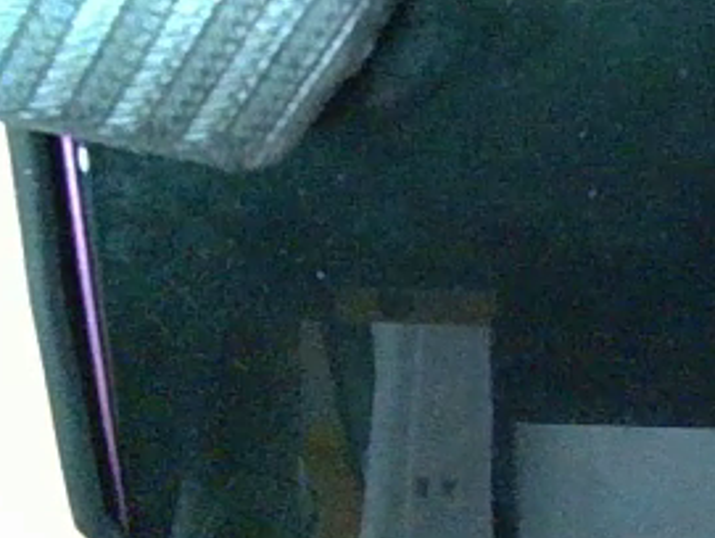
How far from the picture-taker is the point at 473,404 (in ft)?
0.258

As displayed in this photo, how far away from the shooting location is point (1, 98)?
61 mm

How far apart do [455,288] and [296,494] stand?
24 mm

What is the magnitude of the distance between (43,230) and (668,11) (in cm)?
4.7

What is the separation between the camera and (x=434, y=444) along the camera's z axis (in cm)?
8.1

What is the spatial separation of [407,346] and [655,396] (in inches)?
0.74

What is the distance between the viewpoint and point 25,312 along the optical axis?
193 millimetres

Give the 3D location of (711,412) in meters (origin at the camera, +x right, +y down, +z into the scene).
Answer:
(0.027, 0.011, 0.075)

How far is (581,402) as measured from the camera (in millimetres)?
77

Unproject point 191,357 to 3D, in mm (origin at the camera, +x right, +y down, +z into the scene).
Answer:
(-12, 7, 81)

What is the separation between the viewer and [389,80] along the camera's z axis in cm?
6.7

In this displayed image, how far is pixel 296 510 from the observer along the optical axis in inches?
3.41

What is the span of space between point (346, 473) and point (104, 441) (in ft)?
0.064

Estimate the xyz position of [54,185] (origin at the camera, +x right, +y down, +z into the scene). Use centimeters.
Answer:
(-2.1, -0.6, 7.8)

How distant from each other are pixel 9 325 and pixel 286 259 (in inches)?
5.18

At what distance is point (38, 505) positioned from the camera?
19.9 centimetres

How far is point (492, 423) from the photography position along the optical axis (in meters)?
0.079

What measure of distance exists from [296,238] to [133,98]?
16 millimetres
